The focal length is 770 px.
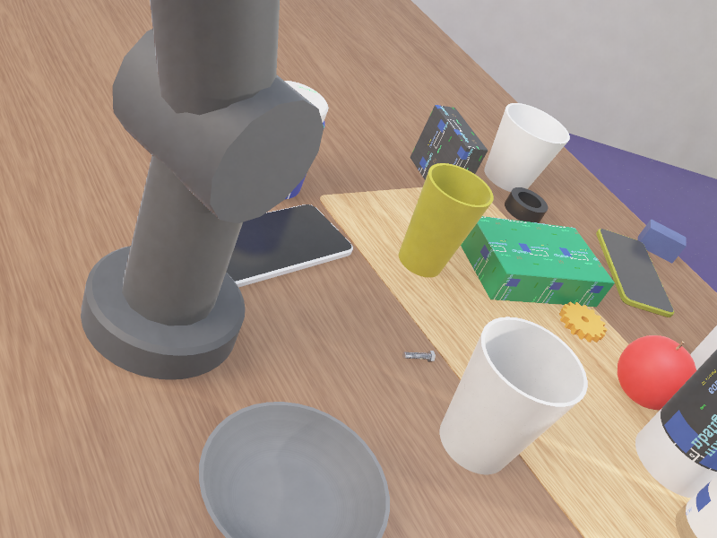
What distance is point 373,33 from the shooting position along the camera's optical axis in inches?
48.91

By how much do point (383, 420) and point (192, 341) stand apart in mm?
168

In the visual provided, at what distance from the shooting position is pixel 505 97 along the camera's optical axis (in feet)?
4.073

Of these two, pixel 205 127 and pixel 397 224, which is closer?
pixel 205 127

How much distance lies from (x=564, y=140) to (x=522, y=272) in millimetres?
268

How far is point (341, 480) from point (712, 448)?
12.61 inches

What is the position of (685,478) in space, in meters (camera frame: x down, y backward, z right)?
(0.181, -0.668, 0.283)

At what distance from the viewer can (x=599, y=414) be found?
2.372 feet

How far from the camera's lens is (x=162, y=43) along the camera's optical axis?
1.396ft

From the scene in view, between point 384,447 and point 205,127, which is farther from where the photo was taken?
point 384,447

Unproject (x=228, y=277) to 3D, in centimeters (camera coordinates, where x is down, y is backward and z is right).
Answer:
(0.7, -63.0, -10.7)

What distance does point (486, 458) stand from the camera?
59.9cm

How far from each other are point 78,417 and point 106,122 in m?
0.375

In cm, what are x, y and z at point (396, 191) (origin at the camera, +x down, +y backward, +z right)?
(-9.0, -89.6, 4.4)

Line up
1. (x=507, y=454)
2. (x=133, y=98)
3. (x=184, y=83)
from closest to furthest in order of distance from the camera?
1. (x=184, y=83)
2. (x=133, y=98)
3. (x=507, y=454)

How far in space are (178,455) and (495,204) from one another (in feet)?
1.839

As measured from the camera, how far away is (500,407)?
0.560 metres

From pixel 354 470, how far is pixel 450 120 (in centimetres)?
48.5

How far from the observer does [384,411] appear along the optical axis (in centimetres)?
63.0

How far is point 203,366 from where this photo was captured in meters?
0.579

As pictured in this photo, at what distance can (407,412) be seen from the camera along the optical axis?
2.095ft

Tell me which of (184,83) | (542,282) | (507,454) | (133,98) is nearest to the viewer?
(184,83)

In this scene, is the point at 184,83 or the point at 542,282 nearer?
the point at 184,83
